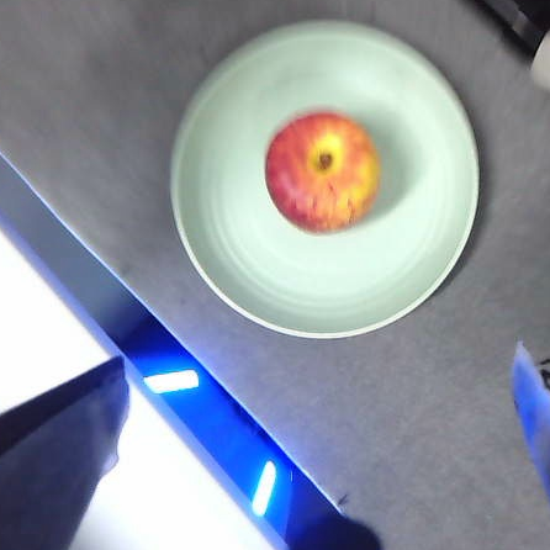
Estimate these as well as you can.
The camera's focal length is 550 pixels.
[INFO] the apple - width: 0.066 meters
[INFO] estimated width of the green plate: 0.201 meters
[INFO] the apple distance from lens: 0.322 meters
